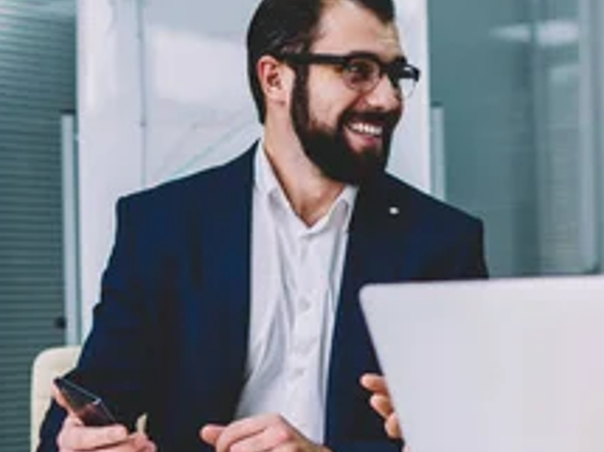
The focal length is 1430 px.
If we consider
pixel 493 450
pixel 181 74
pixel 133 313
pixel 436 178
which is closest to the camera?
pixel 493 450

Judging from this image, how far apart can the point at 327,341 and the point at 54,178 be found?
2633 millimetres

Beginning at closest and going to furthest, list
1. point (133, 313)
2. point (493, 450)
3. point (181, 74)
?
1. point (493, 450)
2. point (133, 313)
3. point (181, 74)

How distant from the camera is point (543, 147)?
5085 millimetres

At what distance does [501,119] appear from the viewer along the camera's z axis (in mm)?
5227

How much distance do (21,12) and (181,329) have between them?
272 centimetres

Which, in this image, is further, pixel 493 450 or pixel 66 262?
pixel 66 262

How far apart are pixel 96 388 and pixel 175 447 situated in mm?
158

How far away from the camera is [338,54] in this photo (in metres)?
2.71

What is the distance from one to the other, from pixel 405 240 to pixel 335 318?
0.62 ft

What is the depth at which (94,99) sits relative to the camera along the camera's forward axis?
14.1 feet

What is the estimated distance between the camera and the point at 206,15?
433cm

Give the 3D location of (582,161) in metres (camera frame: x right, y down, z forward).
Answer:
(0.97, -0.23, 4.88)

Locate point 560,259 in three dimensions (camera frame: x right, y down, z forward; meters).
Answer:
(0.91, 0.12, 4.99)

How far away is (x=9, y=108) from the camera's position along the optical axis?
4.84 m

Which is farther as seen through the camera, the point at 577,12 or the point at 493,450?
the point at 577,12

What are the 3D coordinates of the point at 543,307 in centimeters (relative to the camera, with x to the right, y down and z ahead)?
(18, 6, 108)

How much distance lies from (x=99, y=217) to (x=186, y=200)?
171 centimetres

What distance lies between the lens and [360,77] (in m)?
2.67

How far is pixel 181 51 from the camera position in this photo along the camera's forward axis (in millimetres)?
4305

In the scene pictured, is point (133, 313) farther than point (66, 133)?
No

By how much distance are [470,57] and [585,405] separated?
14.2 feet

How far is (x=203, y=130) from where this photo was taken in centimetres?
426
